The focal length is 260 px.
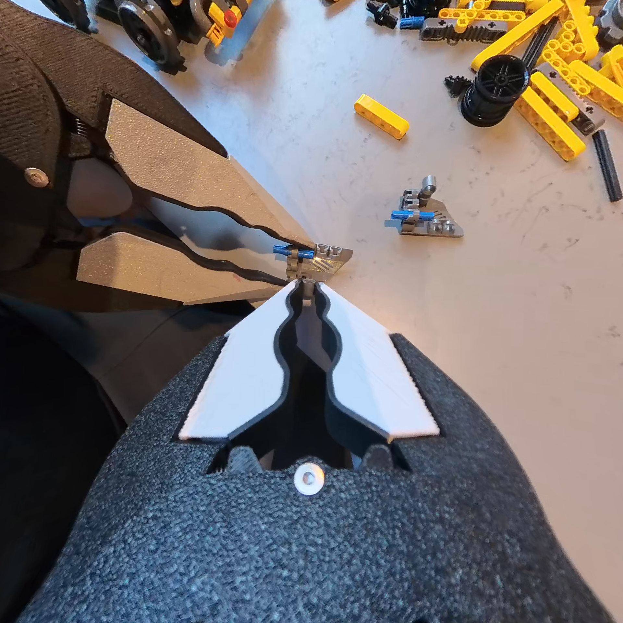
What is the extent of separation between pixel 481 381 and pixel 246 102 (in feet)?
0.797

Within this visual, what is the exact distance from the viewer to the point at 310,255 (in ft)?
0.496

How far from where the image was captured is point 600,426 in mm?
147

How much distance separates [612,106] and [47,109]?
11.63 inches

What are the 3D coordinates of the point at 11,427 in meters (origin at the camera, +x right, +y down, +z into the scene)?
(-0.202, 0.078, 0.176)

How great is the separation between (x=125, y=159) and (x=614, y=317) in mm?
261

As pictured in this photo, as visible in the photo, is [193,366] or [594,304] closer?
[193,366]

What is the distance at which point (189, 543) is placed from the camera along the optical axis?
0.141 feet

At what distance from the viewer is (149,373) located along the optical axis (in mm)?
241

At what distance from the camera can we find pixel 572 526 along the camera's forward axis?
0.464 ft

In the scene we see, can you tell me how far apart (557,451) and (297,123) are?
10.19 inches

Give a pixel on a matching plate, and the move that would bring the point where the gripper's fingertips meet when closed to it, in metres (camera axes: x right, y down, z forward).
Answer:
(426, 217), offset (0.068, -0.041, 0.001)

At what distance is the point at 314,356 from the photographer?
0.161 metres

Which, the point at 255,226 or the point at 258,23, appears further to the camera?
the point at 258,23

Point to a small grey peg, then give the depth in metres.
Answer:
(307,290), 0.142 metres

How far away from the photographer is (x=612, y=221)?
16.1cm

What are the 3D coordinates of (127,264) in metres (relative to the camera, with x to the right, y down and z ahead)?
(-0.078, -0.020, 0.111)

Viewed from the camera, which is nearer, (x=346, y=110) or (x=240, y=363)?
(x=240, y=363)

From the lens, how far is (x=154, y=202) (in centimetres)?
18.1
